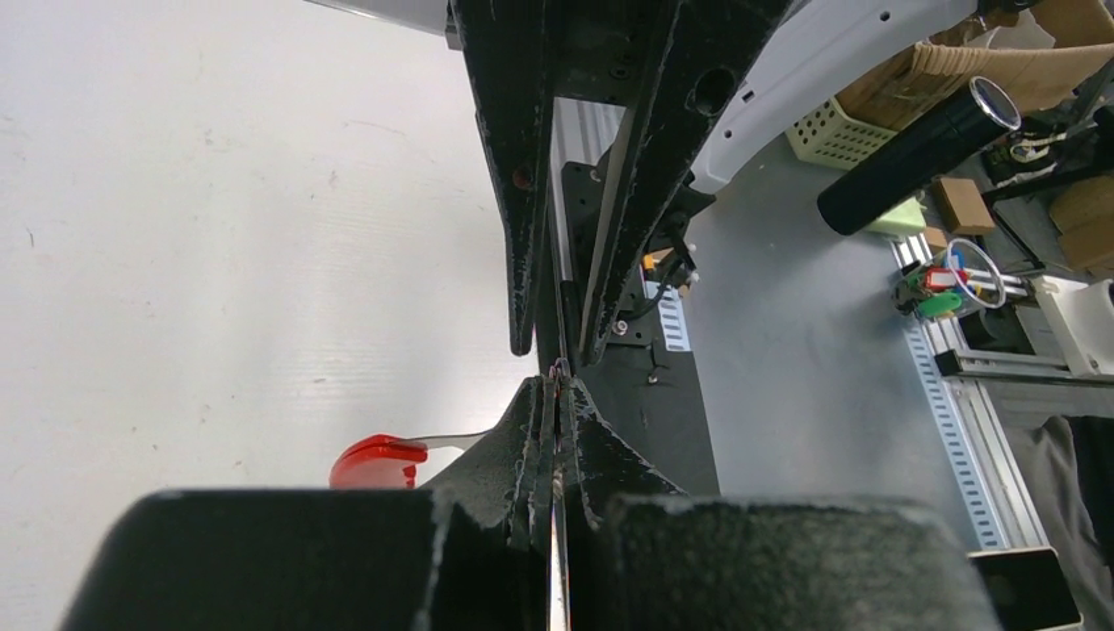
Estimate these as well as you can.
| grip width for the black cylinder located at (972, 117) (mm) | 63 |
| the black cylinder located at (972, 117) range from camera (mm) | 585 |
